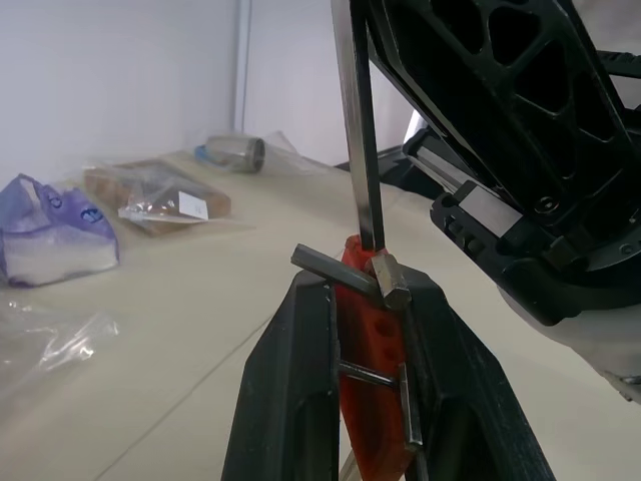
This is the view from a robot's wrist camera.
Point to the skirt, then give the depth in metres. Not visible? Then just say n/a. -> n/a
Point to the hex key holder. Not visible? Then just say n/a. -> (363, 341)
